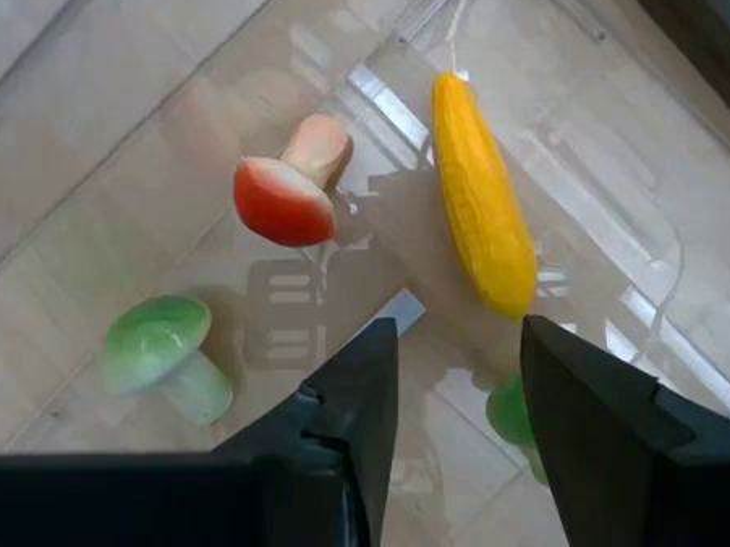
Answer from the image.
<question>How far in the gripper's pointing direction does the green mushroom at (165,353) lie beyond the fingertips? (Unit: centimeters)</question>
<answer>1.3 cm</answer>
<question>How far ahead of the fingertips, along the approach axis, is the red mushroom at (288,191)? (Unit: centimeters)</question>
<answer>2.4 cm</answer>
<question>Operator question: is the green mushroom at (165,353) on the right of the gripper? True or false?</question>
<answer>false</answer>
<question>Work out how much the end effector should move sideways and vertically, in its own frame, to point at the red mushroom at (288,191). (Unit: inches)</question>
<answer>left by 1.5 in; up by 1.0 in</answer>
